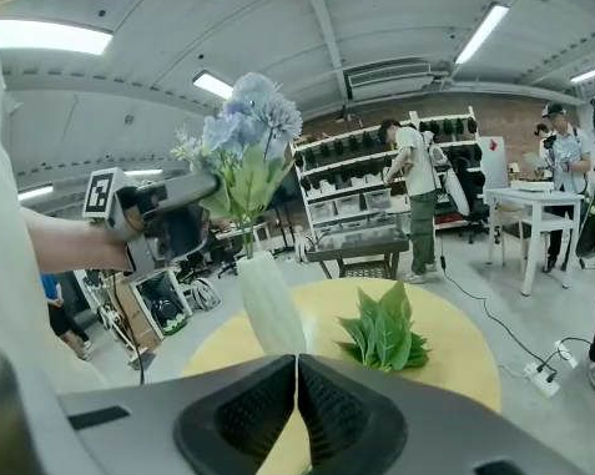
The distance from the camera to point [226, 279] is 3.30 metres.
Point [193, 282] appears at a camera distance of 2.25 metres.
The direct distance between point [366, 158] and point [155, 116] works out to 3.26 metres.
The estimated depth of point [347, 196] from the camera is 3.06 metres.
